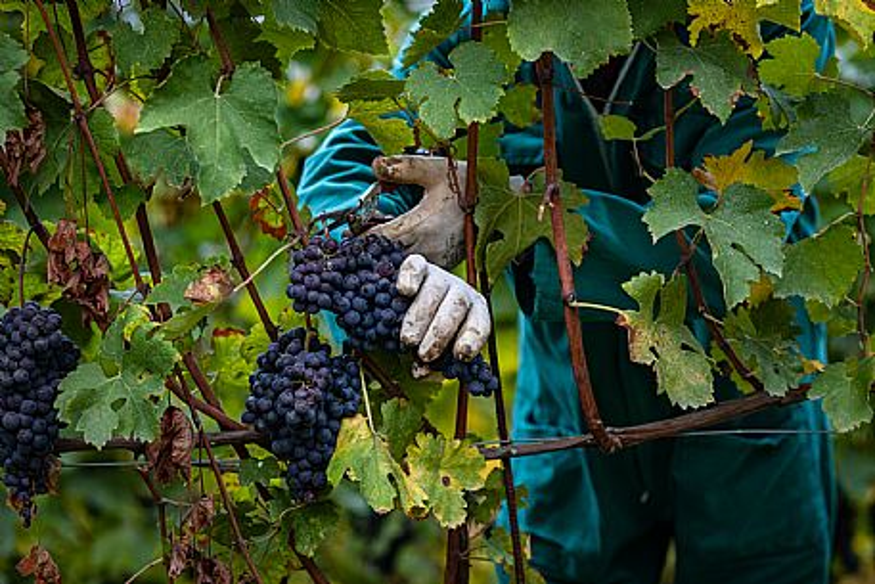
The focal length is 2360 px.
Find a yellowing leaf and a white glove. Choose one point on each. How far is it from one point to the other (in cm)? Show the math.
Yellowing leaf: pixel (667, 339), depth ~ 215.8 cm
White glove: pixel (431, 209), depth ~ 227.8 cm
Offset in the image plane ~ 24.8 cm
Depth offset = 227.8 - 215.8 = 12.0 cm
Distance = sqrt(offset in the image plane**2 + depth offset**2) = sqrt(24.8**2 + 12.0**2) = 27.6 cm
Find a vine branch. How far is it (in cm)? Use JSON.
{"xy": [563, 259], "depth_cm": 214.8}
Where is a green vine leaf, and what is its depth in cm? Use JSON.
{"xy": [219, 121], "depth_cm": 203.1}
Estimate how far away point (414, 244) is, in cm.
227.4
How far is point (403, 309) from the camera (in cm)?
211.3
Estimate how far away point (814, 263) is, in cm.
225.9
